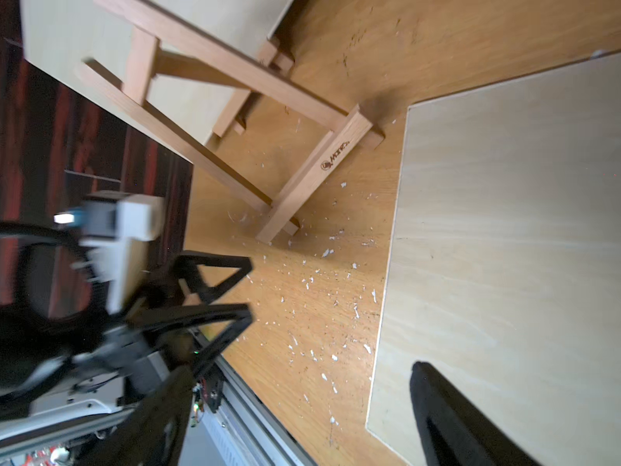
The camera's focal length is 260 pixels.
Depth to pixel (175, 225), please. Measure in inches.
30
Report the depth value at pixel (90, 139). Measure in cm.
60
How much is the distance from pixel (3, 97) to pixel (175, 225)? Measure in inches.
17
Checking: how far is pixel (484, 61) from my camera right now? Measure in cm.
22
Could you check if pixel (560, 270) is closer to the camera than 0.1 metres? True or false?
False.
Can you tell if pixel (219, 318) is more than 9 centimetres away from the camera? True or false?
True.
